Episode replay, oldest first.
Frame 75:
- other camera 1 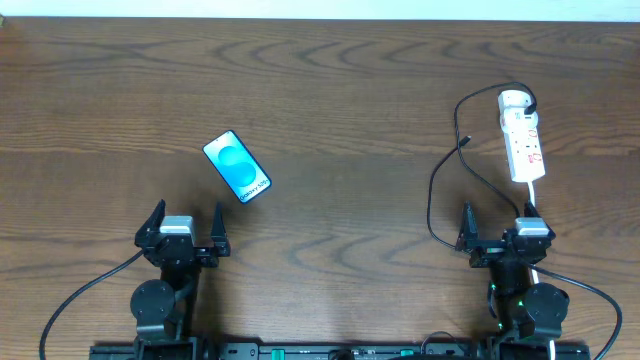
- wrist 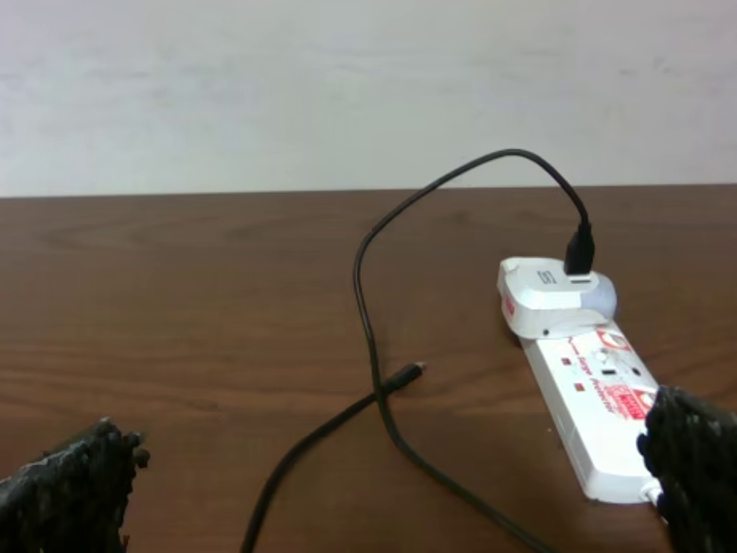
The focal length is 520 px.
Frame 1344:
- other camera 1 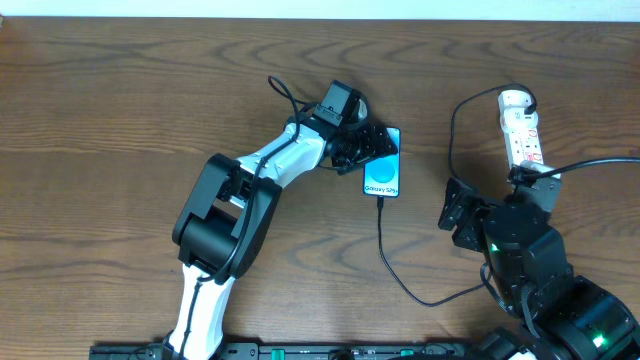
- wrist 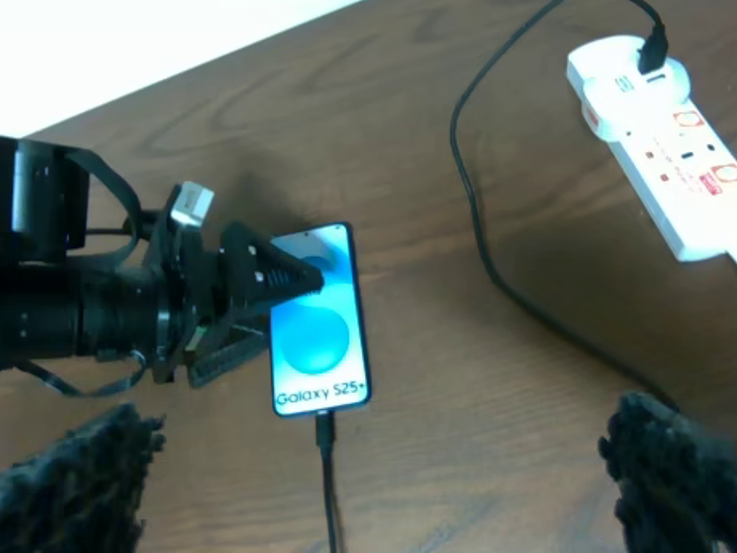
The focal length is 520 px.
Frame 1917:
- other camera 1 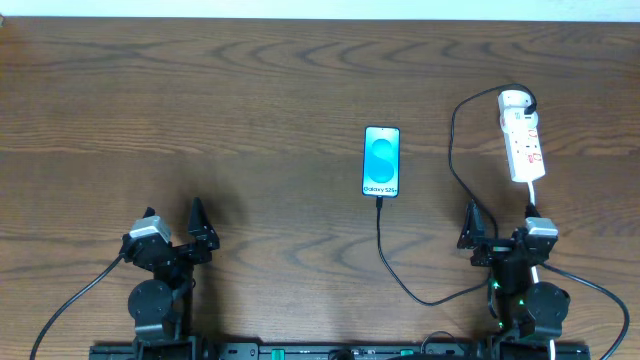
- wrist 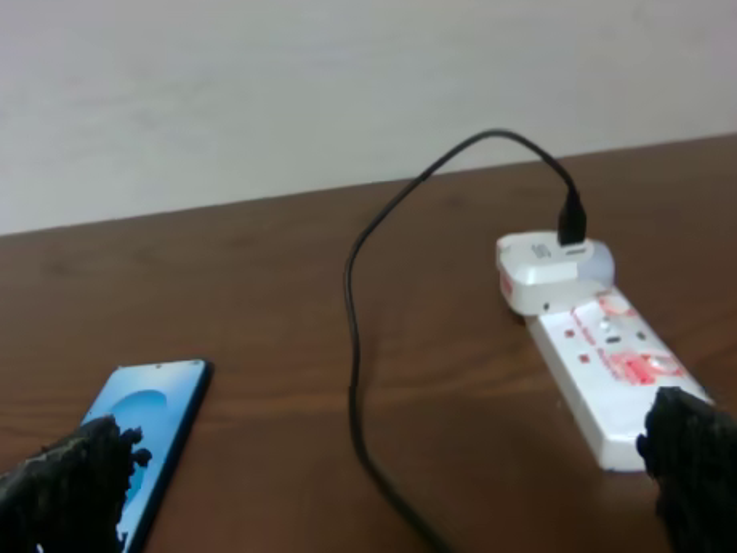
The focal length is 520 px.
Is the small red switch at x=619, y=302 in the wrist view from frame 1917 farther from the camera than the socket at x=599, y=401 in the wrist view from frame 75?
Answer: Yes
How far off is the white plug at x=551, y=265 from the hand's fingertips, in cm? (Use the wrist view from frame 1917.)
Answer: 26.3 cm
